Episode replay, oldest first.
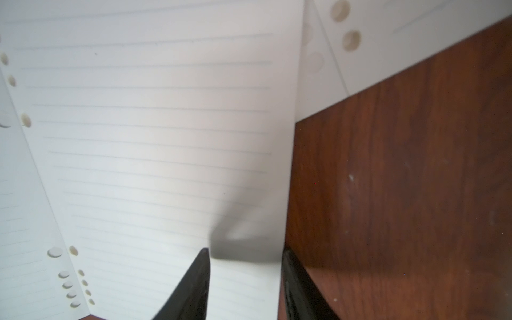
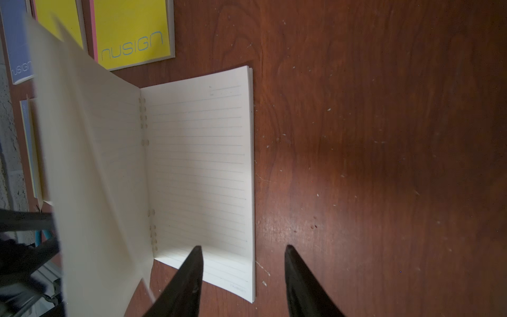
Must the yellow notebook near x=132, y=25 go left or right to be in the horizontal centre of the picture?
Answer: right
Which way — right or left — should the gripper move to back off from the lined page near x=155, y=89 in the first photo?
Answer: right
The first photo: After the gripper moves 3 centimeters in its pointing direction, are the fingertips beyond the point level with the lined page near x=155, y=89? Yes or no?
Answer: yes
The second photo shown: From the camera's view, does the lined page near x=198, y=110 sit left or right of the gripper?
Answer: left
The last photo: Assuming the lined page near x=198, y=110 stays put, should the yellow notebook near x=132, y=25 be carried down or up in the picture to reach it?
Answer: down
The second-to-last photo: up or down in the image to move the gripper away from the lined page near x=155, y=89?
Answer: down
